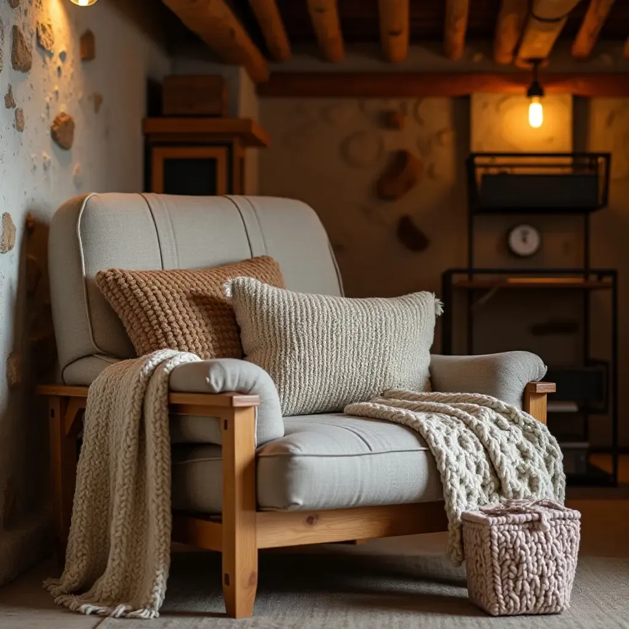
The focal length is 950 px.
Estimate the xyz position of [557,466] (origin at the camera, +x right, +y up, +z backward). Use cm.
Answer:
(57, -36, -223)

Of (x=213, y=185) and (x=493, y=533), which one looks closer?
(x=493, y=533)

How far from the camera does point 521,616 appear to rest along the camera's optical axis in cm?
202

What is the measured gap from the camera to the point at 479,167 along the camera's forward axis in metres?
4.44

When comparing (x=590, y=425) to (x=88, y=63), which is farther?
(x=590, y=425)

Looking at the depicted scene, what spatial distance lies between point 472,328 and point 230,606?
2891 mm

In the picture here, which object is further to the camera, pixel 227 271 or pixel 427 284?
pixel 427 284

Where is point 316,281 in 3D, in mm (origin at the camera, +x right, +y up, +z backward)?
(7, 103, -2914)

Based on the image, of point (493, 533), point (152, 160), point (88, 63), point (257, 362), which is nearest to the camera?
point (493, 533)

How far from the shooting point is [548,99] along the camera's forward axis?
15.2ft

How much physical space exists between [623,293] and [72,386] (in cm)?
315

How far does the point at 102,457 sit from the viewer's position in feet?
7.32

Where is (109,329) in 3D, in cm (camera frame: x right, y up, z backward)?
(-54, -4, -247)

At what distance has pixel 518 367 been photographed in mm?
2422

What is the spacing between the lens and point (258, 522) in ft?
6.49

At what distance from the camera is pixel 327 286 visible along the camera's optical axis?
2.94 meters

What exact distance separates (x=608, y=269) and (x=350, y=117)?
1466mm

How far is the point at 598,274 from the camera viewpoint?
4.15m

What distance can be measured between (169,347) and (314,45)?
2.84 m

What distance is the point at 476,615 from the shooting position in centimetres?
203

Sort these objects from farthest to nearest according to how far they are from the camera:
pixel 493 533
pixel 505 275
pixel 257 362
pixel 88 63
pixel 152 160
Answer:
pixel 505 275, pixel 152 160, pixel 88 63, pixel 257 362, pixel 493 533

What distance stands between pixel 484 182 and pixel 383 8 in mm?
870

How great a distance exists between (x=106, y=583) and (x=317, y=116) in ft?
10.3
